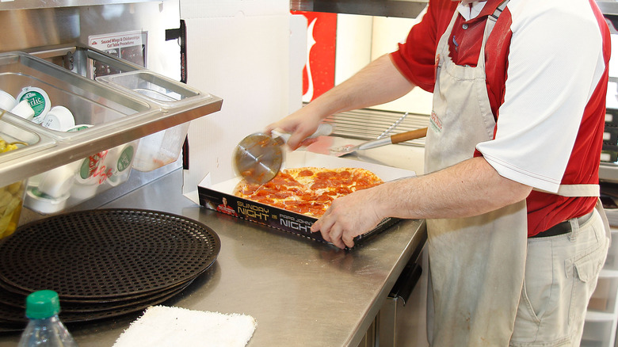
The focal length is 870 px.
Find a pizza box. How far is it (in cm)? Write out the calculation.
Location: (284, 217)
Edge pixels: (200, 204), (414, 174)
Size in the image = √((414 - 200)² + (204 - 174)²) = 216 px
Actual size ≈ 44.1 cm
Distance from the camera = focal length · actual size / size in the image = 870 · 44.1 / 216 = 177.6 cm
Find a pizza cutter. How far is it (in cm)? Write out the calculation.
Location: (265, 154)
Edge pixels: (234, 169), (329, 124)
Size in the image = √((329 - 234)² + (169 - 124)²) = 105 px
Actual size ≈ 22.3 cm
Distance from the camera = focal length · actual size / size in the image = 870 · 22.3 / 105 = 184.8 cm
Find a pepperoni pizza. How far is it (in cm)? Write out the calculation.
Location: (308, 188)
Edge pixels: (237, 196), (381, 180)
Size in the image = √((381 - 237)² + (196 - 180)²) = 145 px
Actual size ≈ 32.1 cm
Distance from the camera = focal length · actual size / size in the image = 870 · 32.1 / 145 = 192.6 cm
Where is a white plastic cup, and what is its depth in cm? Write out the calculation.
Location: (36, 101)
Edge pixels: (27, 86), (44, 117)
Size in the image = √((44 - 27)² + (117 - 86)²) = 35 px
Actual size ≈ 6.2 cm
Distance from the camera = focal length · actual size / size in the image = 870 · 6.2 / 35 = 154.1 cm
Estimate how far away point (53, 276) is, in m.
1.442
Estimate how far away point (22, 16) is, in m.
1.569
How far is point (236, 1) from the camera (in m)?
1.887
